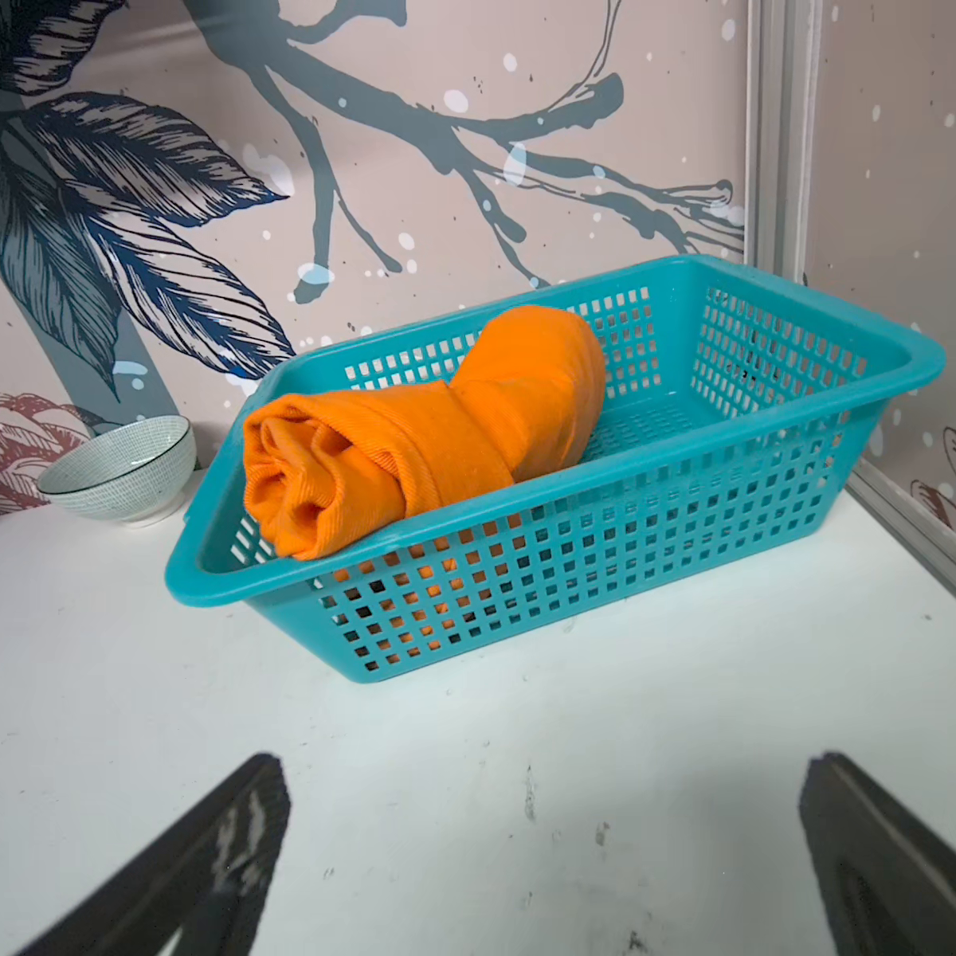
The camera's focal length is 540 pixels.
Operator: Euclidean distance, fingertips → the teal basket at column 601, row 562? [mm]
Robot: about 183 millimeters
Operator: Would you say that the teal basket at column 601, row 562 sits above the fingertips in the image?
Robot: yes
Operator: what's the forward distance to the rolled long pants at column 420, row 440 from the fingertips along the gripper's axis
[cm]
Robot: about 14.3 centimeters
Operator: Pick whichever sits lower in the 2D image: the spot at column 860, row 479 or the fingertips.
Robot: the fingertips
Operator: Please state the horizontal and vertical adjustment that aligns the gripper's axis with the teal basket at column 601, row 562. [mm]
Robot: 30 millimeters right and 73 millimeters down
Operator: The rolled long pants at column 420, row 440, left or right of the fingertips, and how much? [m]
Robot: 0.052 meters left
